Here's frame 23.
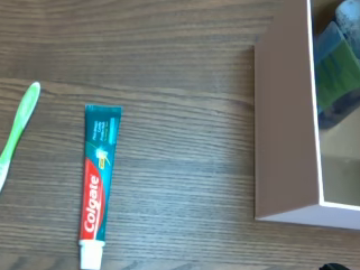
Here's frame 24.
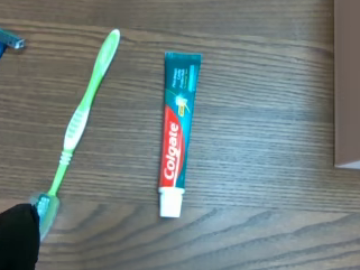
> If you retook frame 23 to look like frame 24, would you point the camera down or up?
Down.
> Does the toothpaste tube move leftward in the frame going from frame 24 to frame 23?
Yes.
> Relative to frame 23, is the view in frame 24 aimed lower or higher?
Lower.
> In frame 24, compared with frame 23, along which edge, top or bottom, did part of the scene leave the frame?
Top.
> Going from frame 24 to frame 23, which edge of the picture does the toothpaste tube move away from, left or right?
Right.
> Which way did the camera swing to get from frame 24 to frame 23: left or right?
Right.
